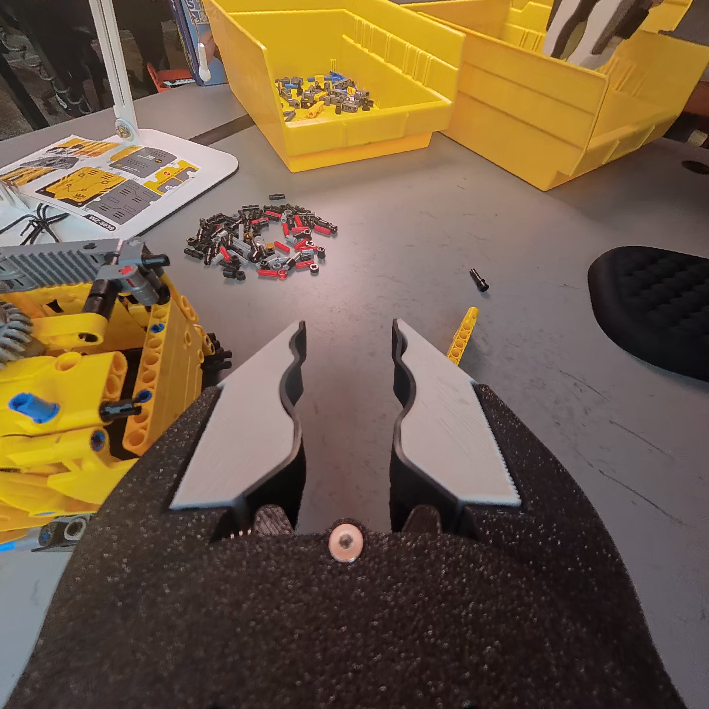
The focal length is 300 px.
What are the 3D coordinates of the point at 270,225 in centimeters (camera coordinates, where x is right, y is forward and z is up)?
(-8.0, 28.5, 12.4)

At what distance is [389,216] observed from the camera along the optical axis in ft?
0.99

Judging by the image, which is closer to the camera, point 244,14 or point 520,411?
point 520,411

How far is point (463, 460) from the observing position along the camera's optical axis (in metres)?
0.07

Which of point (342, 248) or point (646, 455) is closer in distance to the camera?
point (646, 455)

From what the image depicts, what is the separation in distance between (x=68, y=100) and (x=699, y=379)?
79.53 inches

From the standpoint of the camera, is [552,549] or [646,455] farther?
[646,455]

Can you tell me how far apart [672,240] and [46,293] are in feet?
1.62

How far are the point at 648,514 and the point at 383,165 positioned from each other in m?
0.39

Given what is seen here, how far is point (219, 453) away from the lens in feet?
0.24

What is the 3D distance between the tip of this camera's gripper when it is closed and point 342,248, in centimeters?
14.5

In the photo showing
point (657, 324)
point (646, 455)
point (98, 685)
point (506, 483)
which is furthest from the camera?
point (657, 324)

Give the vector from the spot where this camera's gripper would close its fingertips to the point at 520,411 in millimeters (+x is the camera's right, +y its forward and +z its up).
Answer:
(108, 40, -52)

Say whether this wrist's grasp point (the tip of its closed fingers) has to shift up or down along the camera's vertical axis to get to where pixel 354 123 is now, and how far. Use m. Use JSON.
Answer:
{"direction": "up", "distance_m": 0.222}

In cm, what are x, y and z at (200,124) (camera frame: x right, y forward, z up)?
(-20.2, 39.1, 30.2)

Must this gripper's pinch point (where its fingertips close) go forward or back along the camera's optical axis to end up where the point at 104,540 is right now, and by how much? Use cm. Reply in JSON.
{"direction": "back", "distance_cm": 9.7}

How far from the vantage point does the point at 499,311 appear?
23.9 centimetres

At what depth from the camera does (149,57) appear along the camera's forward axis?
5.320 ft

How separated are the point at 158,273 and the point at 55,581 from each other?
0.15 metres

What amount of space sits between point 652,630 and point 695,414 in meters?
0.14

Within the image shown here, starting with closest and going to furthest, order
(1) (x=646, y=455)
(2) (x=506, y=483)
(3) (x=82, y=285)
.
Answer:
(2) (x=506, y=483) → (3) (x=82, y=285) → (1) (x=646, y=455)

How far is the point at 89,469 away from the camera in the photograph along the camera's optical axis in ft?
0.26

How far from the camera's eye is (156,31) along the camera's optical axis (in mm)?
1533

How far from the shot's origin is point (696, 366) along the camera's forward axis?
20.5 centimetres

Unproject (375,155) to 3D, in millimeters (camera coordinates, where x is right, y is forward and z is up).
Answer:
(26, 360, 241)

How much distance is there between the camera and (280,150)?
1.088 ft

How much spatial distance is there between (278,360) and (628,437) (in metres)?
0.22
